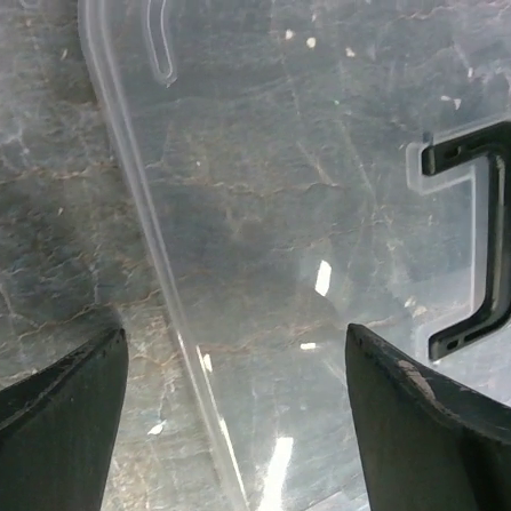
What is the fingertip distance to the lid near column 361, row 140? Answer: Something like 0.076 meters.
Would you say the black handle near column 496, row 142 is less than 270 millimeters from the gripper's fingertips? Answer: yes
